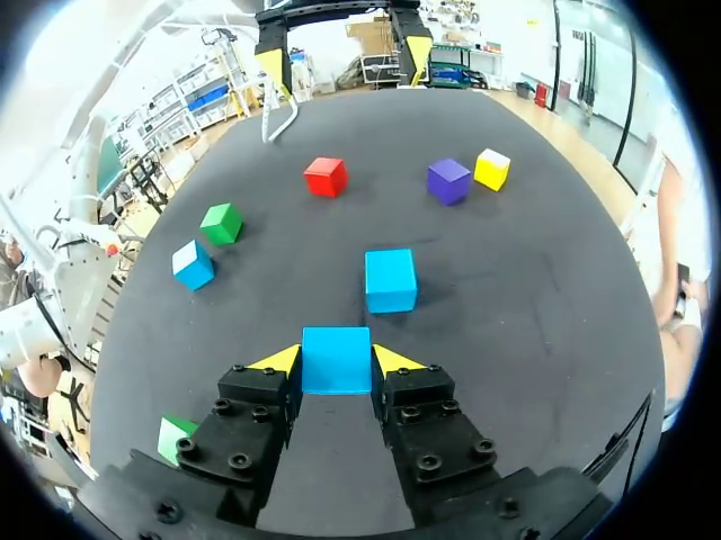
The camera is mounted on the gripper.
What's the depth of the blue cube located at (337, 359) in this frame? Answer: It's about 0.096 meters away.
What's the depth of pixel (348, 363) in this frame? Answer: It's about 0.095 meters away.
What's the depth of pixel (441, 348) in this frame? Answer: It's about 0.135 meters away.
